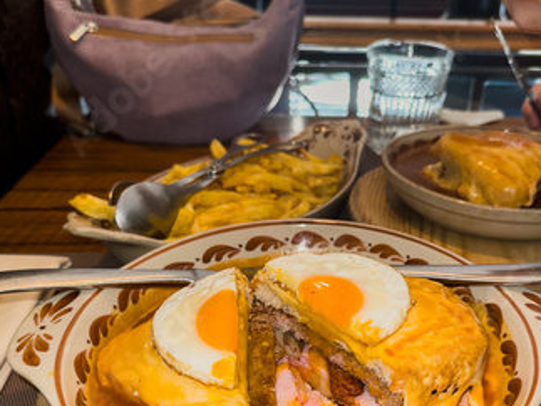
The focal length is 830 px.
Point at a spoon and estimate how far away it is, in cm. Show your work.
Location: (170, 198)
Opposite edges: (116, 223), (307, 141)
Size in pixels = sqrt((307 - 116)**2 + (223 - 141)**2) = 208 px
Real size ~ 13.2 cm
Depth = focal length * real size / size in pixels = 830 * 13.2 / 208 = 52.7 cm
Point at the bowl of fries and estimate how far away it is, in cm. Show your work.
Location: (243, 192)
Opposite edges: (66, 229), (360, 155)
Size in pixels = sqrt((360 - 66)**2 + (229 - 155)**2) = 303 px
Real size ~ 20.2 cm
Depth = focal length * real size / size in pixels = 830 * 20.2 / 303 = 55.3 cm
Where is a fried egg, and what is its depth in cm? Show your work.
Location: (344, 292)
Opposite edges: (267, 264), (406, 314)
Size in pixels = sqrt((406 - 267)**2 + (314 - 264)**2) = 148 px
Real size ~ 7.1 cm
Depth = focal length * real size / size in pixels = 830 * 7.1 / 148 = 39.8 cm
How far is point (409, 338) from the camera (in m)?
0.380
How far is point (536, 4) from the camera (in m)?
0.483
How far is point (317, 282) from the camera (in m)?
0.403
